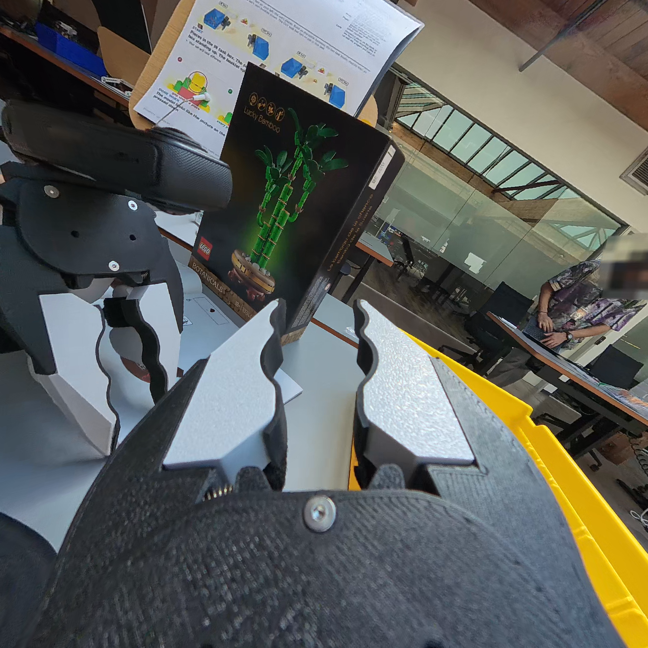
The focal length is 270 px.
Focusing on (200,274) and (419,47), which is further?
(419,47)

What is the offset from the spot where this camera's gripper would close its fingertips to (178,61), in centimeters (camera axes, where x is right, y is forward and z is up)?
(-21.6, 25.3, 37.8)

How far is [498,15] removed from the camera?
290.9 cm

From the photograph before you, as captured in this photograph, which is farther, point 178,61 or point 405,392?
point 178,61

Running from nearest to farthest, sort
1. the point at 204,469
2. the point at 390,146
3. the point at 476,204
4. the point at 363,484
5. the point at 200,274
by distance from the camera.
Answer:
the point at 204,469
the point at 363,484
the point at 390,146
the point at 200,274
the point at 476,204

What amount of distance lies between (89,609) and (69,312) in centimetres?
15.1

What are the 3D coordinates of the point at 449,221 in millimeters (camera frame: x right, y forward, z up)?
(1767, 3822, 1445)

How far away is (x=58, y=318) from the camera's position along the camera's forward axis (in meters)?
0.14

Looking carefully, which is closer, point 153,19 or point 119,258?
point 119,258

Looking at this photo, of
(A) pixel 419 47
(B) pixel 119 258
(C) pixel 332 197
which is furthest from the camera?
(A) pixel 419 47

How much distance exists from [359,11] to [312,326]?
0.49 metres

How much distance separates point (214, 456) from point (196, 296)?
33.6 centimetres

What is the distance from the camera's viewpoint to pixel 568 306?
2.18 meters

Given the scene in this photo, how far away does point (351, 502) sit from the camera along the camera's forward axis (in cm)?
5.2

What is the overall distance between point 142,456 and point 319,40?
22.19 inches

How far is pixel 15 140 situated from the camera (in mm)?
127

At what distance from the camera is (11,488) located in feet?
0.46

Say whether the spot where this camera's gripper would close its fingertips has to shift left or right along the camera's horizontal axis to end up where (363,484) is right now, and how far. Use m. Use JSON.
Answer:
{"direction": "right", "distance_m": 0.035}

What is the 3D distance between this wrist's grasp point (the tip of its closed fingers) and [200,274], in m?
0.30

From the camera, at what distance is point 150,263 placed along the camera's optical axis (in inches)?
7.10

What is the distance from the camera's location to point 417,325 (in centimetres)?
382.5

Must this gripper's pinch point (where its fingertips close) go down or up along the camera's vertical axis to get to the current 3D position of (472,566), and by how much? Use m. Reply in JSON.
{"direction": "down", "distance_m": 0.052}

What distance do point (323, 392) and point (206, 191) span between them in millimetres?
258

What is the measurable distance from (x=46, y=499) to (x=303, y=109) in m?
0.36

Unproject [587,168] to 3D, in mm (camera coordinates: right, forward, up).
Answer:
(3138, 3239, 1852)

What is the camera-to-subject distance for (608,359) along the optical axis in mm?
2741

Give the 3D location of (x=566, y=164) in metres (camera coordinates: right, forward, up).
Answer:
(2.900, 3.256, 1.906)
